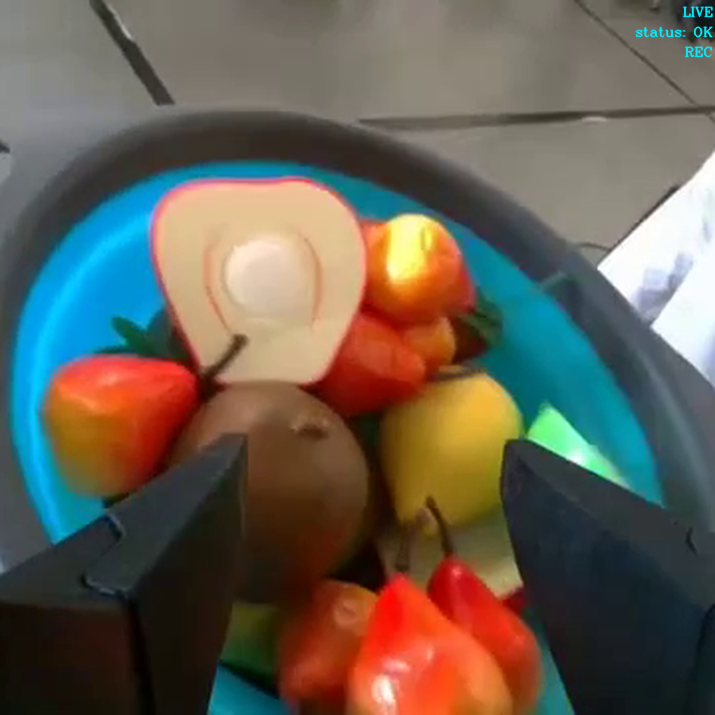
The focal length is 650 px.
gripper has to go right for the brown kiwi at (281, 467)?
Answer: no
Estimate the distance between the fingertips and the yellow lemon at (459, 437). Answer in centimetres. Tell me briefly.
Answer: About 7.5 cm.
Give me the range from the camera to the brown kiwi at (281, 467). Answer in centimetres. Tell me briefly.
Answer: It's about 13.7 cm away.
